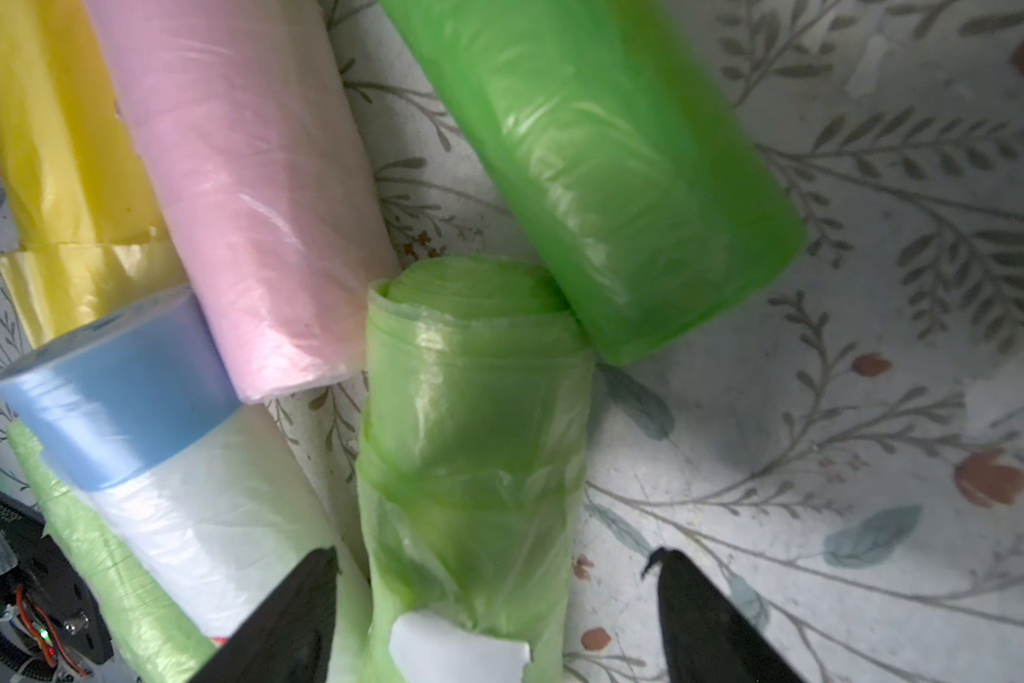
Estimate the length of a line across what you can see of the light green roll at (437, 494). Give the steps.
True size ≈ 5.0 cm
Edge pixels: (357, 489), (580, 505)
Size in the image = √((580 - 357)² + (505 - 489)²) = 224 px
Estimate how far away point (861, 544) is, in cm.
11.1
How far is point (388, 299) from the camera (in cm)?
9.4
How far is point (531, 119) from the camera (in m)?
0.076
